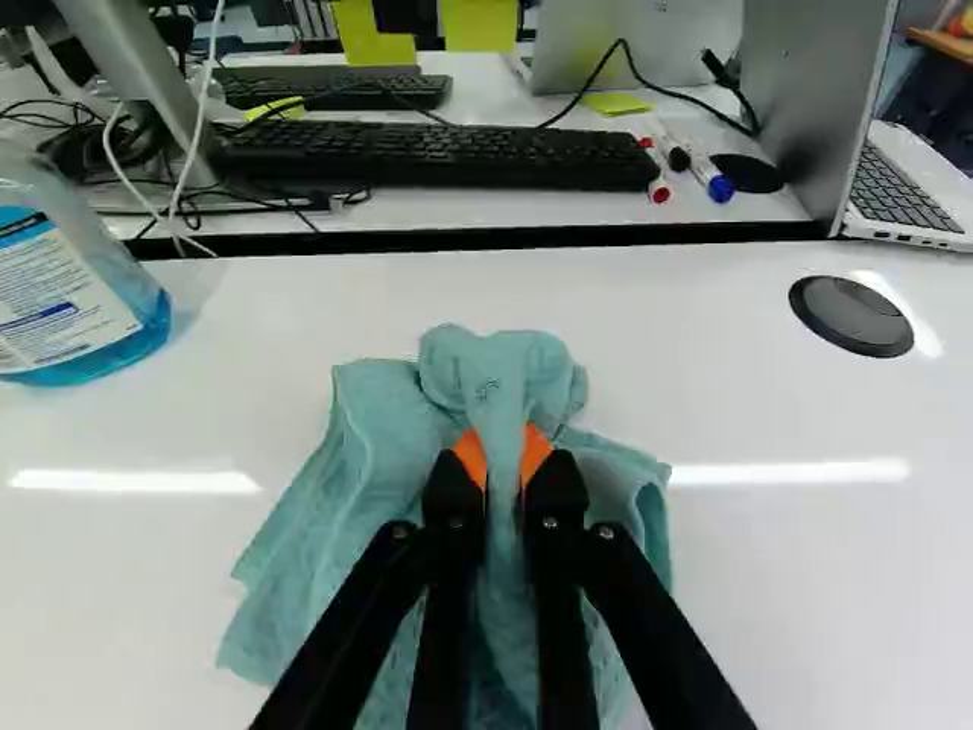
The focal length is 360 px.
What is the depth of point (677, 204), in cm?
36.1
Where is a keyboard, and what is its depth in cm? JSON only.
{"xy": [362, 152], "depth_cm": 35.2}
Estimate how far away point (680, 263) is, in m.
0.313
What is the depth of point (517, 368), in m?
0.155
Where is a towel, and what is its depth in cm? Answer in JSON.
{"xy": [400, 411], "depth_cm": 17.2}
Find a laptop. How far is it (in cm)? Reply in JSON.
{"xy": [909, 198], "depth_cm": 34.9}
